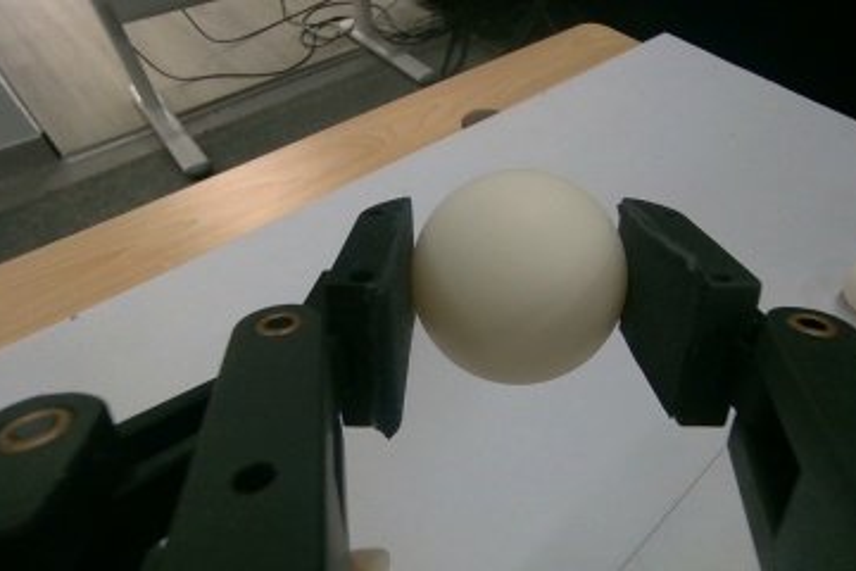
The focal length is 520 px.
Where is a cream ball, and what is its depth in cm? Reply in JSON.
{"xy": [519, 277], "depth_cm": 9.6}
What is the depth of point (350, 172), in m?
0.433
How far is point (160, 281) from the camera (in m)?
0.322
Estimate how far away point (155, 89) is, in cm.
169.3
